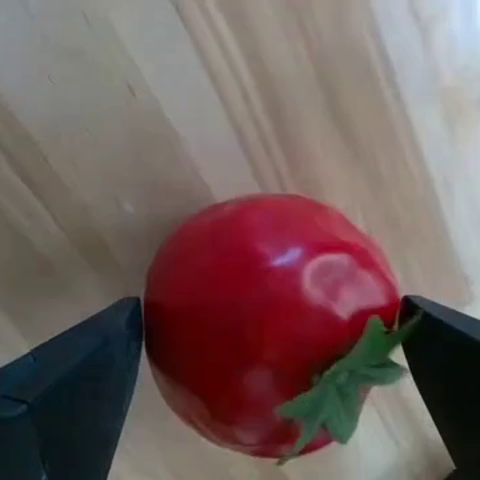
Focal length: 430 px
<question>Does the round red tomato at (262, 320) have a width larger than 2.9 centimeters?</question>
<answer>Yes.</answer>
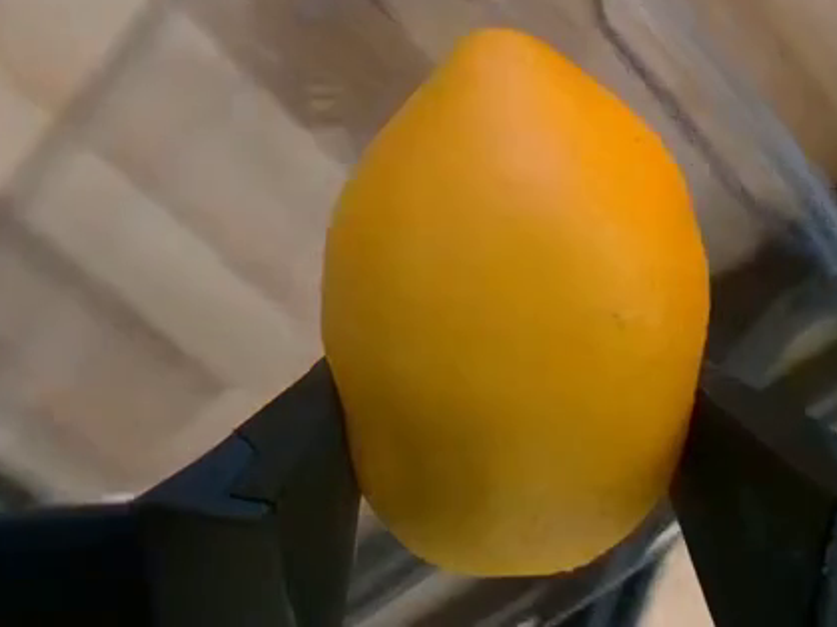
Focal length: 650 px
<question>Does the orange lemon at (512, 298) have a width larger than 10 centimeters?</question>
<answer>No.</answer>
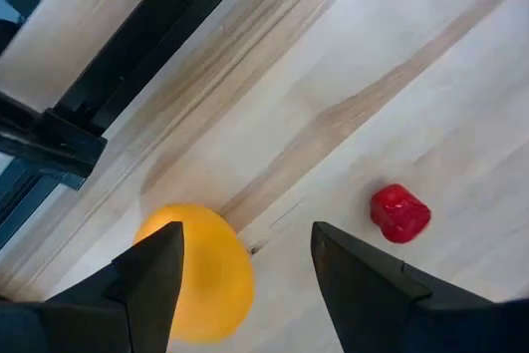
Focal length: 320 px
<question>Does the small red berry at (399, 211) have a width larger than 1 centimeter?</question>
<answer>Yes.</answer>
